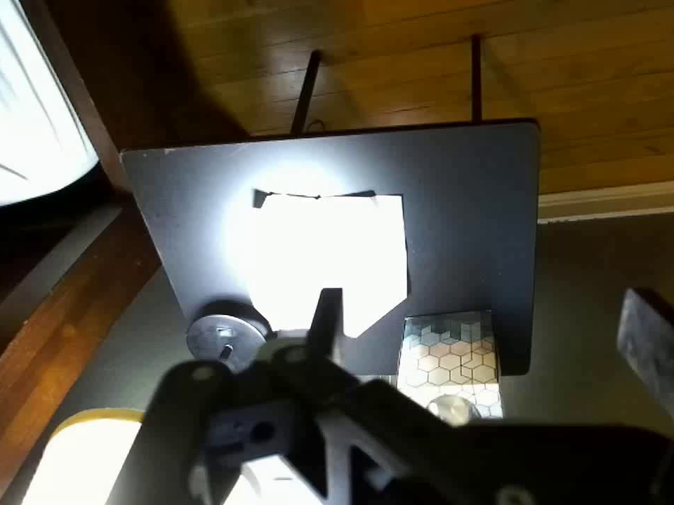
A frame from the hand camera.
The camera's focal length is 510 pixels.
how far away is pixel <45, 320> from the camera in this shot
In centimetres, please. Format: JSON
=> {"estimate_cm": 68.9}
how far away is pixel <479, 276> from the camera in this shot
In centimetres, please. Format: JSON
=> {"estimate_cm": 61.9}
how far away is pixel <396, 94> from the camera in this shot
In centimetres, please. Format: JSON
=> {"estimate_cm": 118.4}
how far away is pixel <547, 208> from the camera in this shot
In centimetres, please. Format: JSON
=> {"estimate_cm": 118.7}
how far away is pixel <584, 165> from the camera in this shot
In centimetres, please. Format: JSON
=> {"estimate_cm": 118.1}
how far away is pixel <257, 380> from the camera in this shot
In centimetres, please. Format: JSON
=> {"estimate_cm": 11.7}
